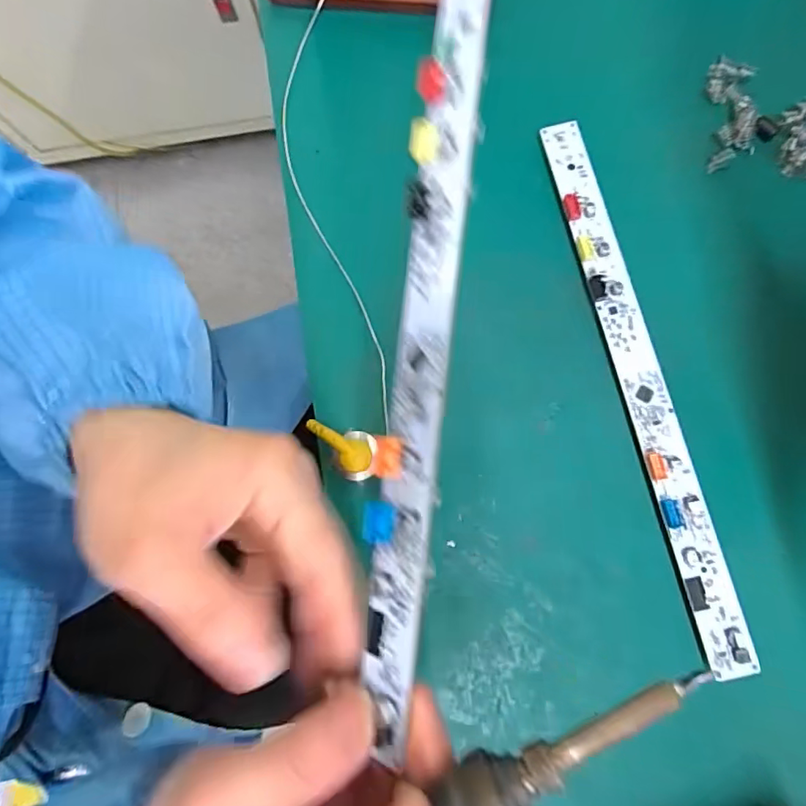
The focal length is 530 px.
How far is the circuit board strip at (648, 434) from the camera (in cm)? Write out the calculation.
Opposite edges: (553, 124), (740, 680)
True size ≈ 30.1 cm
Size in pixels = √((740 - 553)² + (680 - 124)²) = 587 px
Distance from the camera = focal length · true size / size in pixels = 530 · 30.1 / 587 = 27.2 cm
